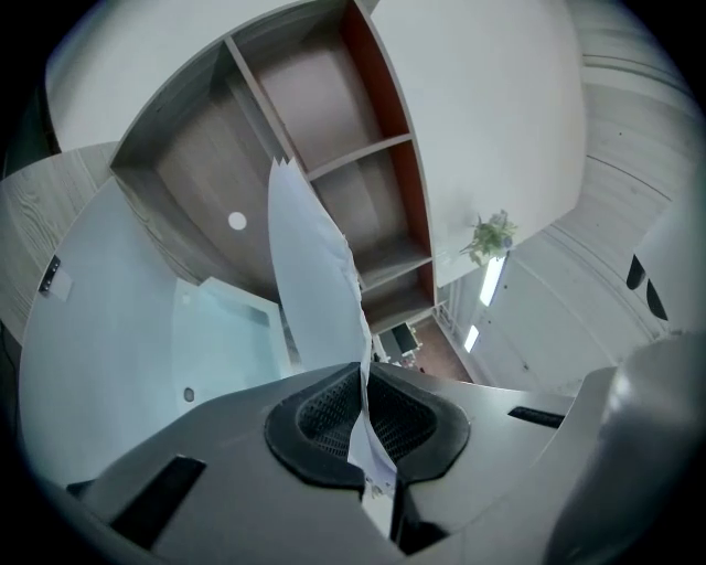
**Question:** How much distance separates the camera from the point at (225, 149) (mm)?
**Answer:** I'd estimate 262 millimeters.

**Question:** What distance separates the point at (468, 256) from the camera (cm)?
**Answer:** About 67.8 centimeters.

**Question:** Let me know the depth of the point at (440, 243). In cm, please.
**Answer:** Looks like 59.2 centimeters.

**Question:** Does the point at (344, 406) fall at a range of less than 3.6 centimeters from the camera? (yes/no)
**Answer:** No

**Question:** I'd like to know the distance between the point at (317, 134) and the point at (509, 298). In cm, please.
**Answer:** Just about 317.1 centimeters.

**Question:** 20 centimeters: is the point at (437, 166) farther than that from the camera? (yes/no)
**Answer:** Yes

